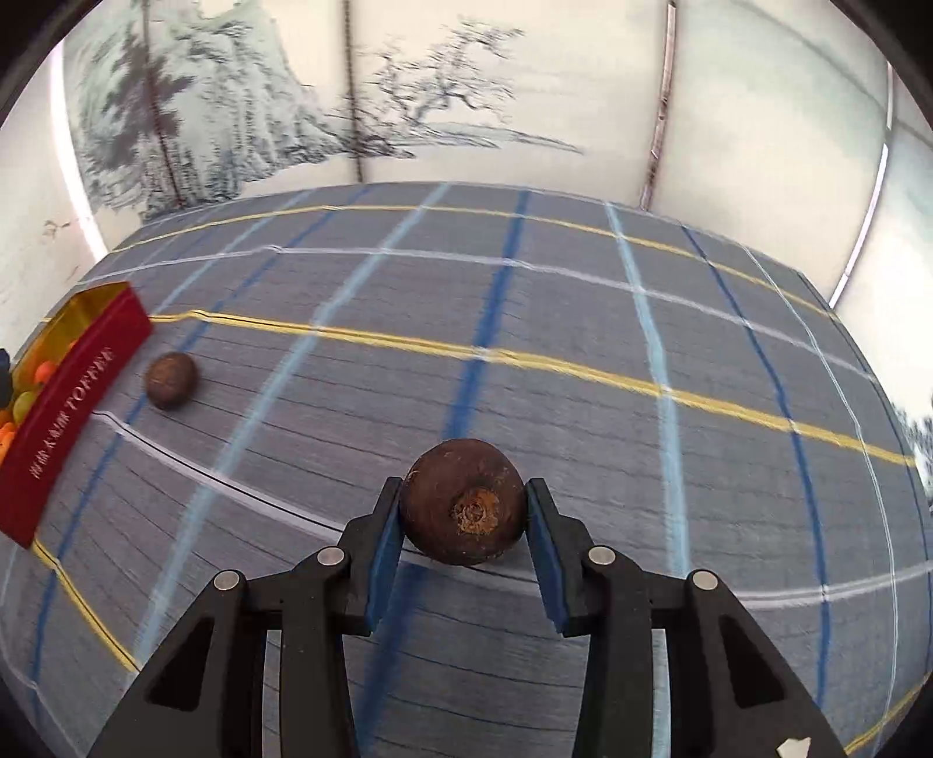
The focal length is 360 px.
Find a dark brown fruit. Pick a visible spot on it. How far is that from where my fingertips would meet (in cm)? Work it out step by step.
Where the fingertips would meet: pixel (467, 495), depth ~ 12.9 cm
Dark brown fruit: pixel (461, 509), depth ~ 10.0 cm
Ahead = object depth - fingertip depth = 10.0 - 12.9 = -2.9 cm
Right of the fingertips ~ -0.2 cm
Down from the fingertips ~ -0.4 cm
Total distance = sqrt(ahead**2 + right**2 + down**2) = sqrt((-2.9)**2 + (-0.2)**2 + (-0.4)**2) = 2.9 cm
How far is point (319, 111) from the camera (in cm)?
44.2
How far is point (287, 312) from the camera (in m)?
0.222
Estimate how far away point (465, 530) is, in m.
0.098
